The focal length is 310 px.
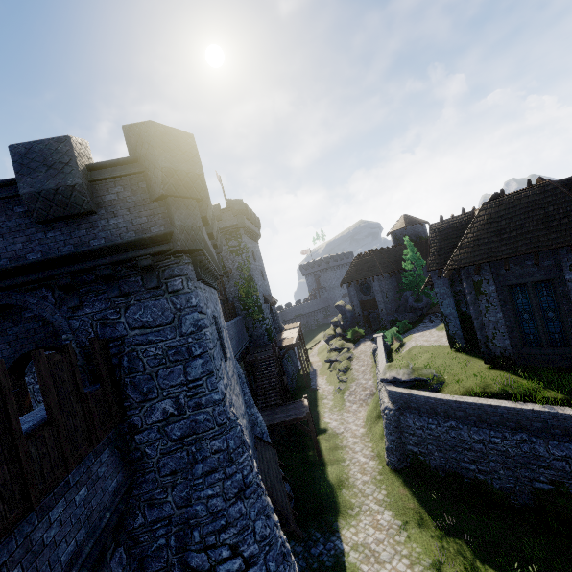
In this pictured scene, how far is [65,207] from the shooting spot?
7.36 meters

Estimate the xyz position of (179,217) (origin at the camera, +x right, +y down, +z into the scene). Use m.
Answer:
(-2.79, -1.79, 8.03)

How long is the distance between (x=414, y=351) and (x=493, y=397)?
30.4 ft

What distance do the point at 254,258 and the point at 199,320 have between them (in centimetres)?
3013

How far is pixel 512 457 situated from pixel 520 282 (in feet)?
27.1

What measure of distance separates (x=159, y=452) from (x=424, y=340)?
2369 cm

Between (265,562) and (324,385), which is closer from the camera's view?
(265,562)

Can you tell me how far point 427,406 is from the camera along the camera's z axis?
16127mm

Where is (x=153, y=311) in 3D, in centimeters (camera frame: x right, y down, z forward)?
(-362, 70, 829)

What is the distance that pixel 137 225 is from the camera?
789 cm

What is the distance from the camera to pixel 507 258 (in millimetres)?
15829

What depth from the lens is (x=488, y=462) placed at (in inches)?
535

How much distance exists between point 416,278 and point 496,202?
22.1 m

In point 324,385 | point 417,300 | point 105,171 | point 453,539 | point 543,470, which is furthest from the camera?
point 417,300

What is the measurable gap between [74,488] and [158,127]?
26.5ft

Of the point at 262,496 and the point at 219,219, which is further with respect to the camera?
the point at 219,219

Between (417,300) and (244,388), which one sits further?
(417,300)

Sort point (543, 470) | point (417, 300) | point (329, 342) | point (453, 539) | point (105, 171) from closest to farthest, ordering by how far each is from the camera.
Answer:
point (105, 171), point (543, 470), point (453, 539), point (417, 300), point (329, 342)

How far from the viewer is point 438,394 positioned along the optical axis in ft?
52.0

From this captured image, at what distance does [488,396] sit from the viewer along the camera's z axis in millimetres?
15007

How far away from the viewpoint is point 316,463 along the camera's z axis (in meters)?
20.3

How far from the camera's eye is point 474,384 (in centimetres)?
1597

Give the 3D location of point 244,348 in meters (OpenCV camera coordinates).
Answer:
(-4.23, 6.35, 30.75)
